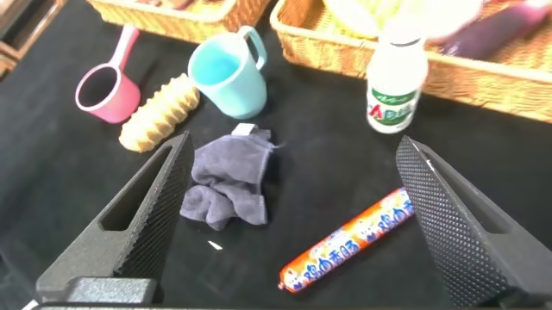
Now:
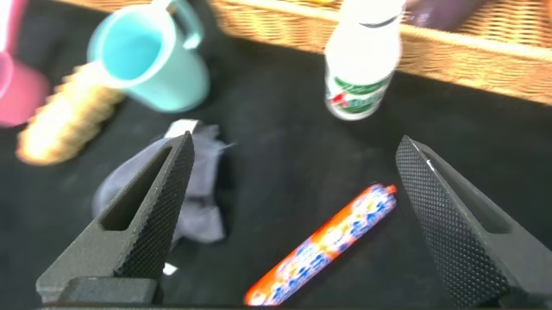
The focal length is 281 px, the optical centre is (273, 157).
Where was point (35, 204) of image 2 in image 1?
[118, 184]
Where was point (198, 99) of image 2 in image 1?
[257, 109]
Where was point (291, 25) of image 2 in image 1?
[339, 54]
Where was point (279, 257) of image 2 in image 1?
[312, 244]
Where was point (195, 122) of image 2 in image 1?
[251, 126]
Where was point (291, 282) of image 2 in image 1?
[321, 263]
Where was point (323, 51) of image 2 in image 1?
[365, 76]
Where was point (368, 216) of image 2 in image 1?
[395, 212]
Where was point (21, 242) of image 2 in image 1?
hidden
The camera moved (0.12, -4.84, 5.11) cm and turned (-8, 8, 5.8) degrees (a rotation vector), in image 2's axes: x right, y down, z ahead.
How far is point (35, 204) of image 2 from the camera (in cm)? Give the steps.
In image 1: (118, 184)
Lens distortion: small
Corrected for the turn = (118, 184) rotated by (8, -8, -5.8) degrees = (66, 164)
Shift in y = 164 - 204 = -40 px
Pixels from centre = 164 - 157 = 7 px
Depth = (focal length * move down - pixels from centre * move ahead) / shift = (281 * (-4.84) - 7 * 5.11) / (-40) = (-1360.04 - 35.77) / (-40) = -1395.81 / (-40) = 34.9 cm
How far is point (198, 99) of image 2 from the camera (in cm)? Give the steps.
In image 1: (257, 109)
Lens distortion: small
Corrected for the turn = (257, 109) rotated by (8, -8, -5.8) degrees = (209, 70)
Shift in y = 70 - 99 = -29 px
Pixels from centre = 70 - 157 = -87 px
Depth = (focal length * move down - pixels from centre * move ahead) / shift = (281 * (-4.84) - (-87) * 5.11) / (-29) = (-1360.04 - (-444.57)) / (-29) = -915.47 / (-29) = 31.6 cm
